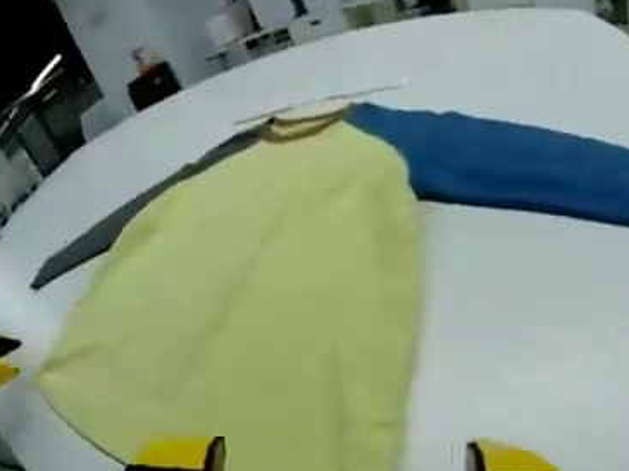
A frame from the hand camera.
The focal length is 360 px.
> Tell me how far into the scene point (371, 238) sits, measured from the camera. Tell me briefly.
Estimated at 244 millimeters.
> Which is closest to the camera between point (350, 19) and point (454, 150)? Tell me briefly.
Going with point (454, 150).
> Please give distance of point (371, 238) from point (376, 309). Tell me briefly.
Just about 59 millimeters.
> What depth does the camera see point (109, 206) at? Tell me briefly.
Depth: 563 millimeters.
